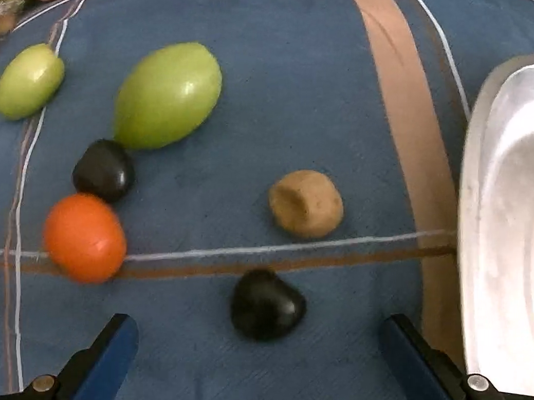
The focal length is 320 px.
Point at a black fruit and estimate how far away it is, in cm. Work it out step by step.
Position in the image: (267, 305)
Edges: (234, 285), (292, 330)
Size in the image = √((292 − 234)² + (330 − 285)²) = 73 px
Real size ≈ 2.6 cm
Distance = focal length × real size / size in the image = 320 × 2.6 / 73 = 11.4 cm
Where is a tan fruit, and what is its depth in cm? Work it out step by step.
Position in the image: (306, 204)
Edges: (291, 172), (321, 238)
Size in the image = √((321 − 291)² + (238 − 172)²) = 72 px
Real size ≈ 2.6 cm
Distance = focal length × real size / size in the image = 320 × 2.6 / 72 = 11.6 cm
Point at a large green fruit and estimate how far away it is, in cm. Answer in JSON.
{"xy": [168, 94], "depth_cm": 11.1}
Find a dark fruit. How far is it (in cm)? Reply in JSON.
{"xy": [104, 170], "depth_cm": 12.0}
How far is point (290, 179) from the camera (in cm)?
11.1
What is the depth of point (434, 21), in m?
0.134
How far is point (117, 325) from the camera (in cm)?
9.6
